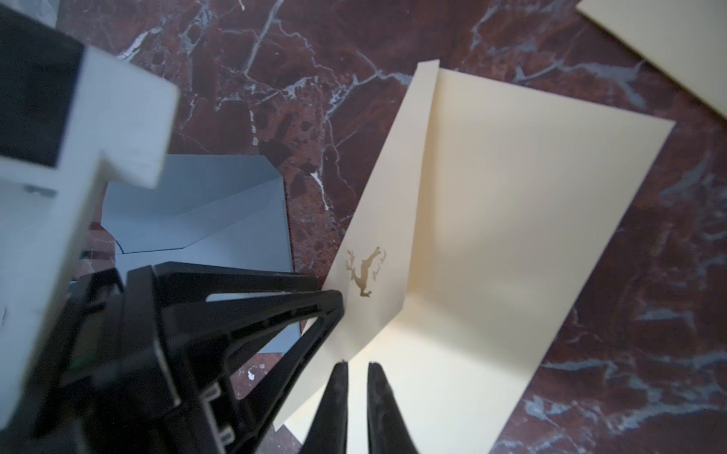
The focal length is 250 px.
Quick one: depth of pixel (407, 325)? 5.4 in.
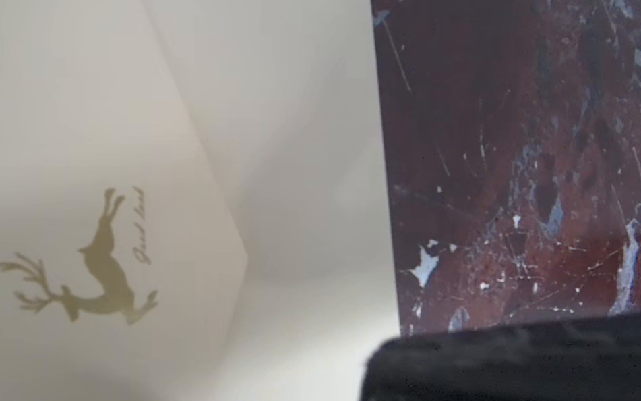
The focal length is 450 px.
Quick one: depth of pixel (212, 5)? 4.3 in.
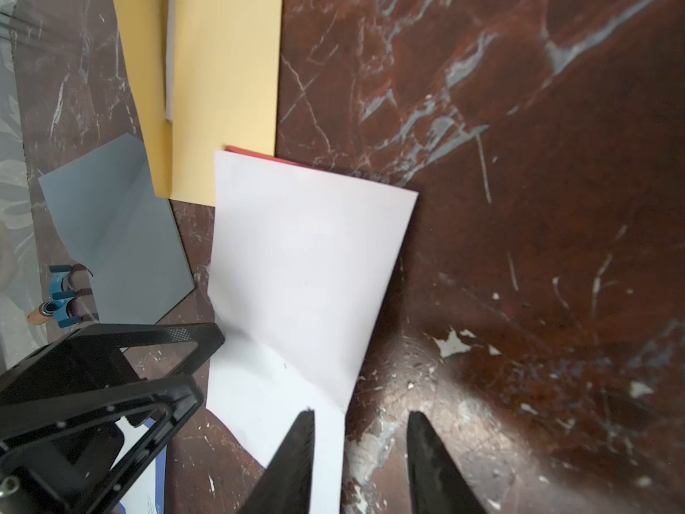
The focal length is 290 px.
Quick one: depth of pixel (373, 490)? 5.2 in.
